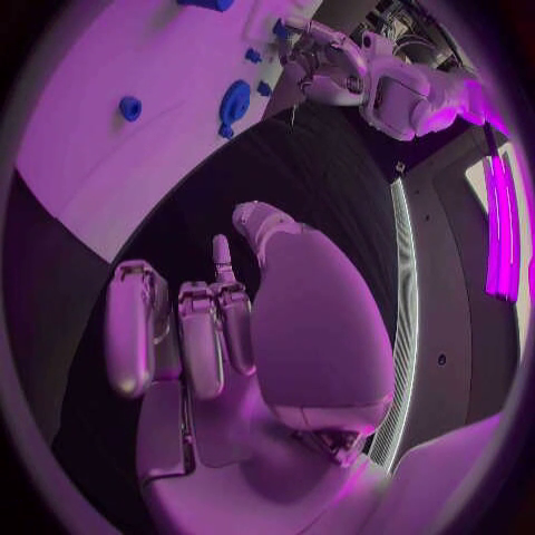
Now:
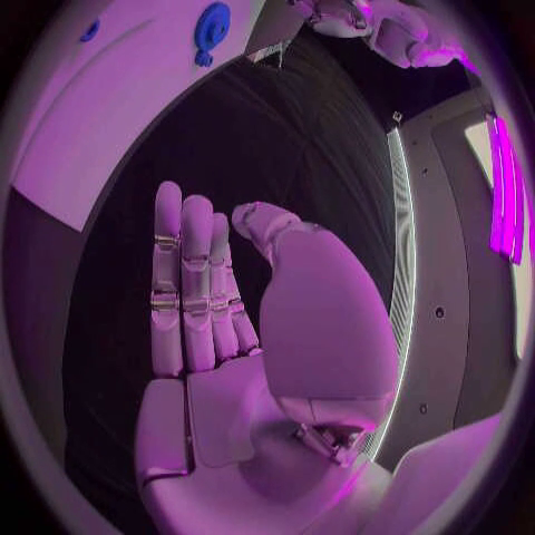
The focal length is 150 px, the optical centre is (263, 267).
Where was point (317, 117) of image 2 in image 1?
[323, 170]
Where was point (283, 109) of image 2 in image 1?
[292, 162]
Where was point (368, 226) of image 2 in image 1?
[369, 275]
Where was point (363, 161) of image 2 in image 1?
[366, 211]
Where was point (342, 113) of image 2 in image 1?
[347, 164]
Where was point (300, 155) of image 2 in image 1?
[306, 207]
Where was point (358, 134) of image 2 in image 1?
[361, 184]
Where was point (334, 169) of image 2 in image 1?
[338, 221]
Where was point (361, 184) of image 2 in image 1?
[363, 234]
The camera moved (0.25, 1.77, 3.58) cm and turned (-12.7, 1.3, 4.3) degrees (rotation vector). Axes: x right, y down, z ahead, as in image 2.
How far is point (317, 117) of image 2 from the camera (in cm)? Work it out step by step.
Same point in image 1: (323, 170)
Lens distortion: too large to triangulate
Depth ~ 79.8 cm
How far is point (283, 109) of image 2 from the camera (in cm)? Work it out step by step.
Same point in image 1: (292, 162)
Lens distortion: too large to triangulate
Depth ~ 68.2 cm
